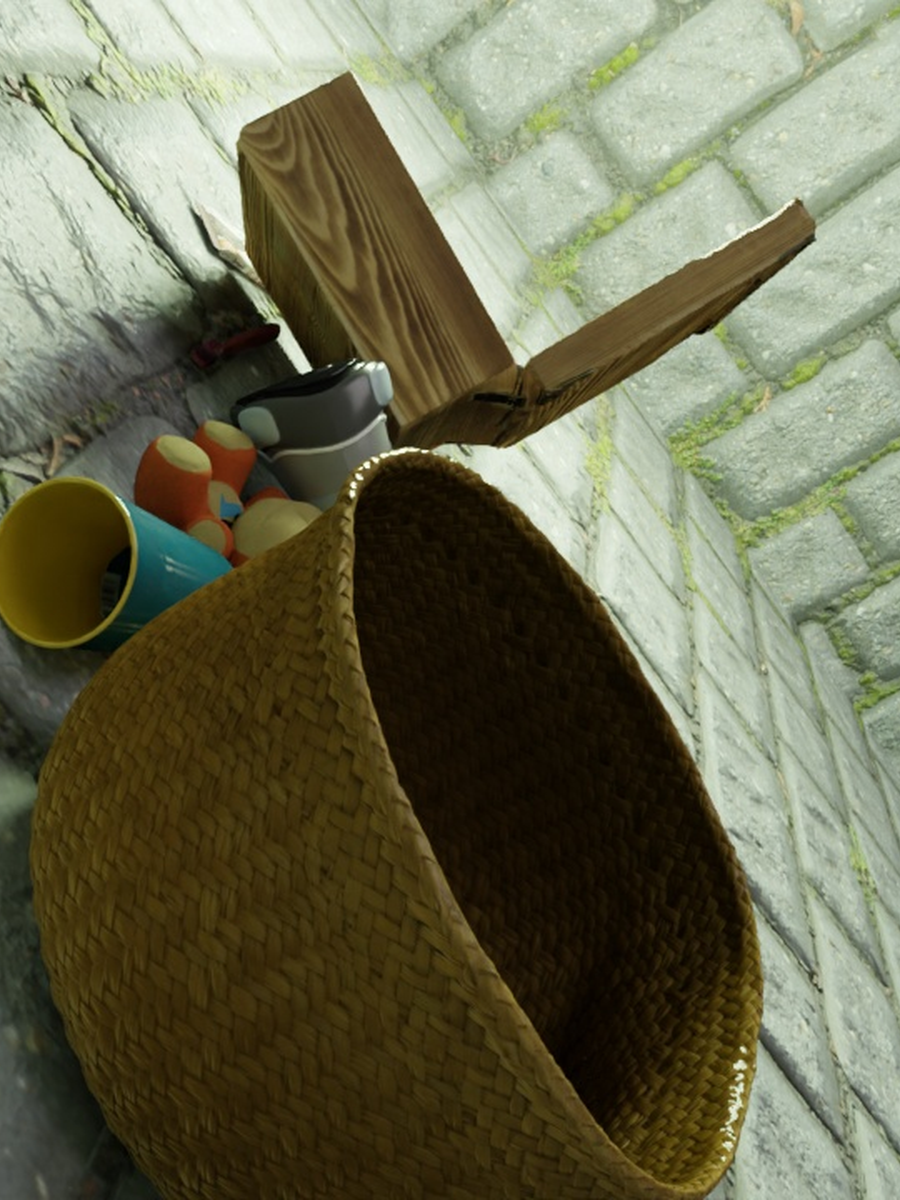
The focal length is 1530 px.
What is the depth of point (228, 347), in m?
1.148
